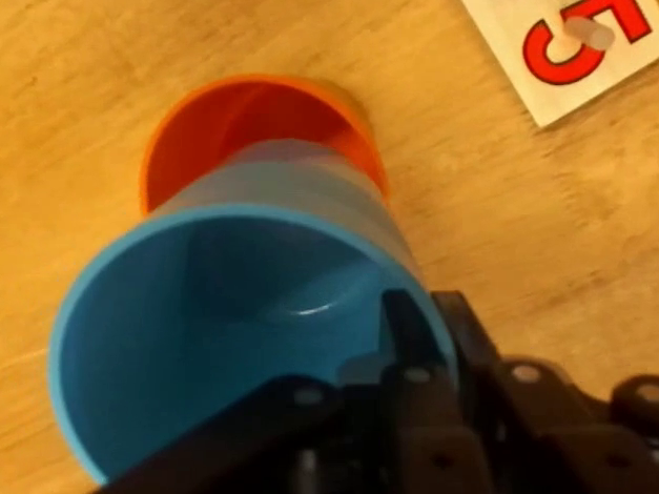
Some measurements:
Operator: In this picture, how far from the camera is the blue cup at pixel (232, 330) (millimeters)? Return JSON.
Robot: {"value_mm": 221}
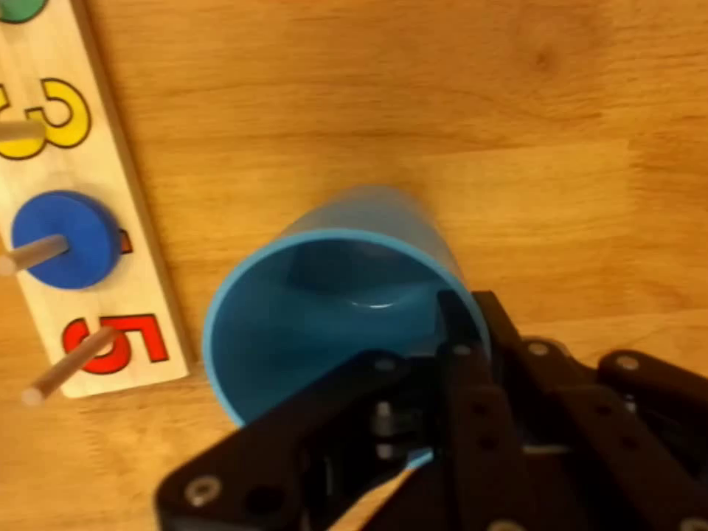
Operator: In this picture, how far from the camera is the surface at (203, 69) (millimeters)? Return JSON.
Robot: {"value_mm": 206}
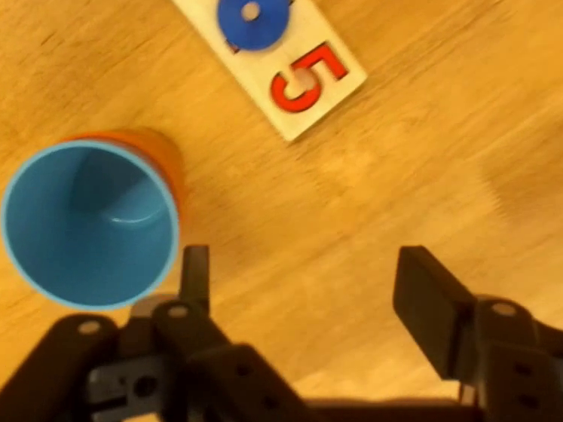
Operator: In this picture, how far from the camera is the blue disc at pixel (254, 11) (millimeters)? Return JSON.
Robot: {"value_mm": 285}
